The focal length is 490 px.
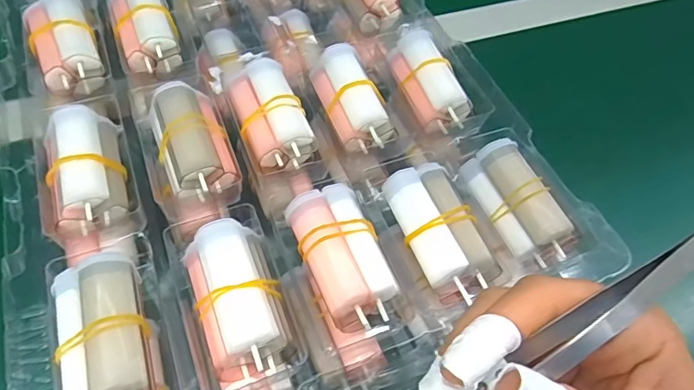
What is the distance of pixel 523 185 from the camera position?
0.850 feet

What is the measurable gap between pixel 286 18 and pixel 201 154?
0.535 feet

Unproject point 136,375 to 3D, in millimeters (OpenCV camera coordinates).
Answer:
(-84, 72, 194)

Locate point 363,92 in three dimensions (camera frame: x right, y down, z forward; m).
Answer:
(0.009, -0.059, 0.283)

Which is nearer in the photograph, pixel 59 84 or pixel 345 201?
pixel 345 201

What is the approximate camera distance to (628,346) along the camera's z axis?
0.17 m

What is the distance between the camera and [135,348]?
0.20m

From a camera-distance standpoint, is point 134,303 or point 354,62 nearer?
point 134,303

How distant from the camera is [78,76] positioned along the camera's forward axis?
283mm

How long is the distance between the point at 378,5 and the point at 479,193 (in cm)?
15.5

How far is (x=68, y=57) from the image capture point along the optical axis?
0.906ft

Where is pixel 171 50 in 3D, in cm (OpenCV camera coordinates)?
(-10.9, -8.9, 30.0)

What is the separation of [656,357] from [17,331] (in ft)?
0.78

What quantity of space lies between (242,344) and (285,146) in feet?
0.36

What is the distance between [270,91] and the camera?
0.922ft

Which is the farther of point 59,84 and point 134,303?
point 59,84

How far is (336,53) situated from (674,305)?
0.25m

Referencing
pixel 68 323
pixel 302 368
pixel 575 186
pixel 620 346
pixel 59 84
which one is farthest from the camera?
pixel 575 186

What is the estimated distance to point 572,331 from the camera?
0.17 metres

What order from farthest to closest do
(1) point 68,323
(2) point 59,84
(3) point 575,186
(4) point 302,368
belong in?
(3) point 575,186
(2) point 59,84
(4) point 302,368
(1) point 68,323

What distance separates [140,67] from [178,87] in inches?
1.76

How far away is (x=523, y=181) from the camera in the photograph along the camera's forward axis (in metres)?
0.26

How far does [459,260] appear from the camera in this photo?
0.23 metres
